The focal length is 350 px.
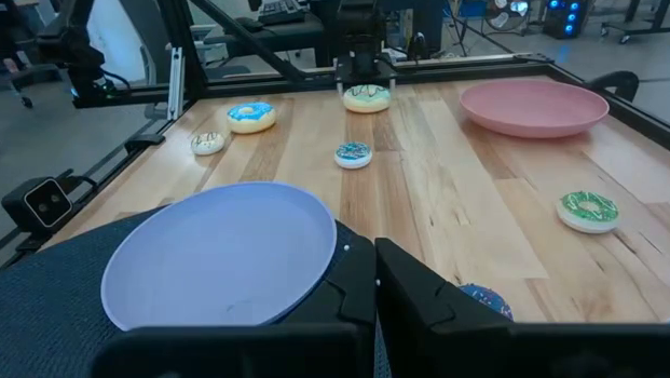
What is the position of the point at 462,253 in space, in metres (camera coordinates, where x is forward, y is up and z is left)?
(0.310, -0.057, -0.114)

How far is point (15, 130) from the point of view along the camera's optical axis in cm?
246.9

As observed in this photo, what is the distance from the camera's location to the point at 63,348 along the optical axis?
0.259 meters

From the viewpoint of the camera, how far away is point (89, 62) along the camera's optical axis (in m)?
0.675

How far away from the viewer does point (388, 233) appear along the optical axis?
341 mm

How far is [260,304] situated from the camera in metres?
0.269

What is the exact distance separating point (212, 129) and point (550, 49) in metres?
3.465

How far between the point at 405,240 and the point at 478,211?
8.9 centimetres

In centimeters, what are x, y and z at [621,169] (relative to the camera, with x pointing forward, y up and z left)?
(39.6, 2.3, -33.0)

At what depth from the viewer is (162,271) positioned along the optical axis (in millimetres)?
307

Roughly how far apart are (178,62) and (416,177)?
1.746 feet

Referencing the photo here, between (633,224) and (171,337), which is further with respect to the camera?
(633,224)

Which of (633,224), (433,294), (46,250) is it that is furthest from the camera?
(46,250)

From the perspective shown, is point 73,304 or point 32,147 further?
point 32,147

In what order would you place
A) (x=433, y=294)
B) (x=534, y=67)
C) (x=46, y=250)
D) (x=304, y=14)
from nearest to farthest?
(x=433, y=294) < (x=46, y=250) < (x=534, y=67) < (x=304, y=14)

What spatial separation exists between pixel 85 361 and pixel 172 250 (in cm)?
10.8

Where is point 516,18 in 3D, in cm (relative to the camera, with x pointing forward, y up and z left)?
(336.5, 165.4, -176.6)

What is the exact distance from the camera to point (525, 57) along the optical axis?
721 millimetres

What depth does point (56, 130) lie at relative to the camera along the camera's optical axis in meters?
2.394

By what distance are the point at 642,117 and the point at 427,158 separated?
29.6 centimetres

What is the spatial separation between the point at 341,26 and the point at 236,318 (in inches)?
22.76

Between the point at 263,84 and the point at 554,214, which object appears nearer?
the point at 554,214

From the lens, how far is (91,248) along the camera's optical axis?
35.0 centimetres
